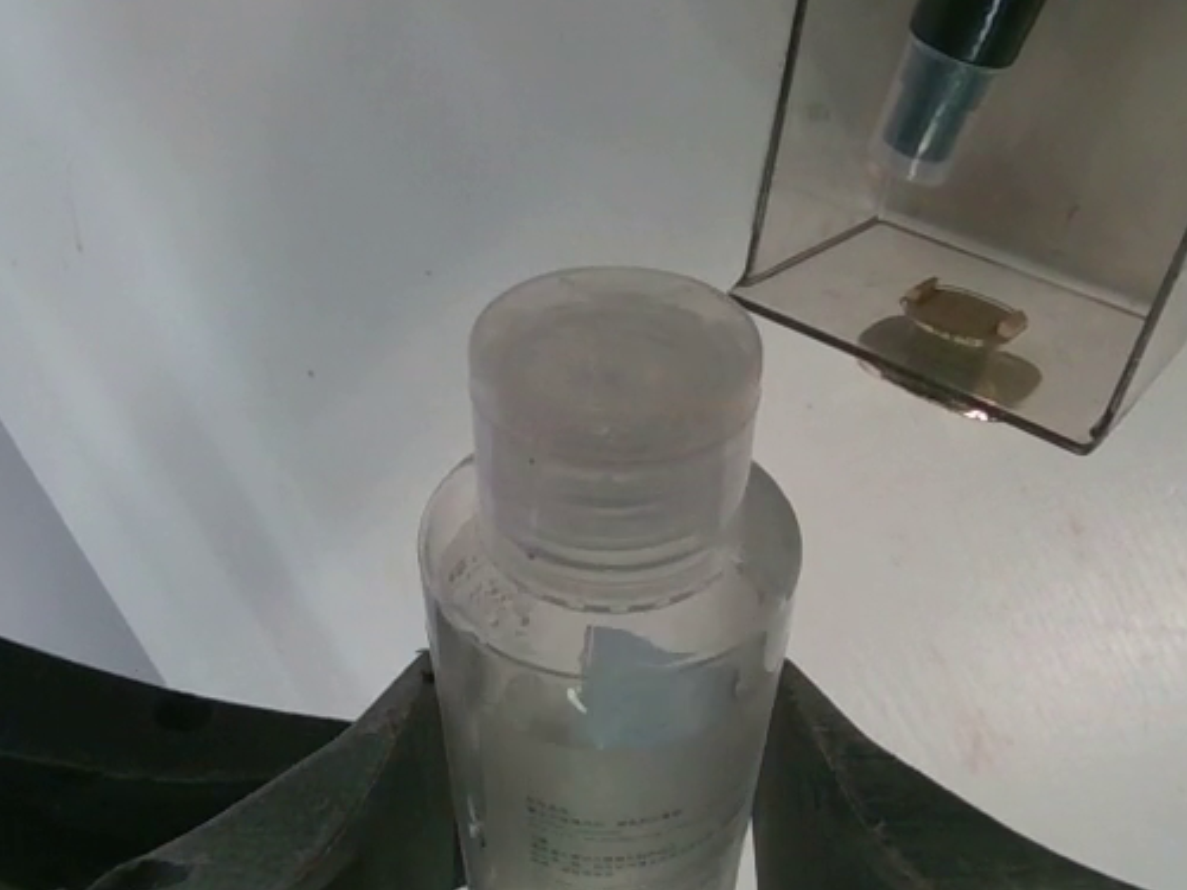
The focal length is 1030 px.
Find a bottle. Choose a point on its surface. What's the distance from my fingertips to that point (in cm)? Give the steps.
Where the fingertips would meet: pixel (610, 670), depth ≈ 14.9 cm
Bottle: pixel (608, 551), depth ≈ 9.6 cm
Ahead = object depth - fingertip depth = 9.6 - 14.9 = -5.3 cm
Right of the fingertips ≈ 0.0 cm
Down from the fingertips ≈ -1.7 cm
Total distance = √(ahead² + right² + down²) = √((-5.3)² + 0.0² + (-1.7)²) = 5.6 cm
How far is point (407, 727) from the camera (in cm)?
11.0
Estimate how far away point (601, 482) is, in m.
0.091
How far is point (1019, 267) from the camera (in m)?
0.239
